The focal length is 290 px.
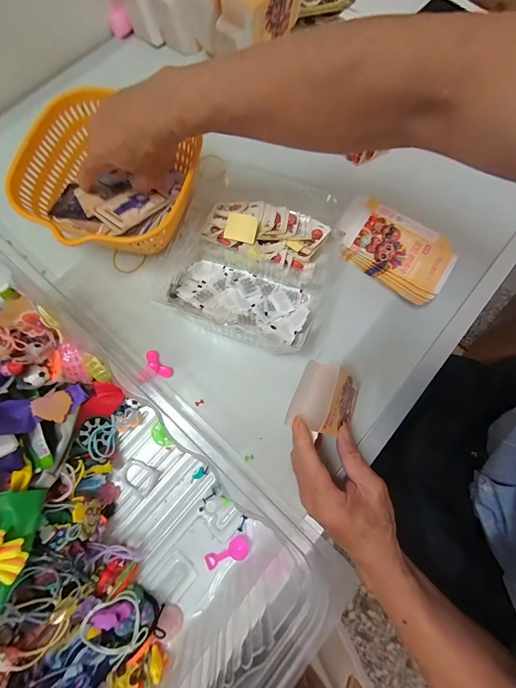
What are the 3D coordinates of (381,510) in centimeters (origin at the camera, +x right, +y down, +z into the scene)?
(11.4, 15.4, 26.7)

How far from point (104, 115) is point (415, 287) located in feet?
1.233

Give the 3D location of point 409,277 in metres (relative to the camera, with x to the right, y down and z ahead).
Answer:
(0.185, -0.081, 0.353)

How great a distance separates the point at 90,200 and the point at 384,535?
1.612ft

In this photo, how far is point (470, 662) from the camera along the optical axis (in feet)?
0.806

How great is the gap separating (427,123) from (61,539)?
475 millimetres

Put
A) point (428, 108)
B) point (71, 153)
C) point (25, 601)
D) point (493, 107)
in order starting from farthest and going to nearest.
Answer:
point (71, 153), point (25, 601), point (428, 108), point (493, 107)

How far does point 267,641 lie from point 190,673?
0.380ft

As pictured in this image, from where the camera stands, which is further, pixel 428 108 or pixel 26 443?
pixel 26 443

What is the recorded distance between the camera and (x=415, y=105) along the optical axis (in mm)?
207

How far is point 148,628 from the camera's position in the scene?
0.933 ft

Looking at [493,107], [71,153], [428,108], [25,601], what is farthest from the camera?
[71,153]

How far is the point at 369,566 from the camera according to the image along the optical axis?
27.2 cm

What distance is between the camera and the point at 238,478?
0.212 meters

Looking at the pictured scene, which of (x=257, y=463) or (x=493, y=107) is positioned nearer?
(x=493, y=107)

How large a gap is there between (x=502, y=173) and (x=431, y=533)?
39.0 centimetres

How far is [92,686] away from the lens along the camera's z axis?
0.257 m

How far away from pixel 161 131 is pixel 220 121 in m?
0.058

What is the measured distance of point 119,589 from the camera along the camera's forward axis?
291 millimetres

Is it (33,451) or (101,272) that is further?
(101,272)

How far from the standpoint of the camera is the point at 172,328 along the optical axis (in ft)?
1.223

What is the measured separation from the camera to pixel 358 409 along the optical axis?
0.363 m

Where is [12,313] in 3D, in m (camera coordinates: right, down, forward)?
(-0.252, -0.031, 0.298)
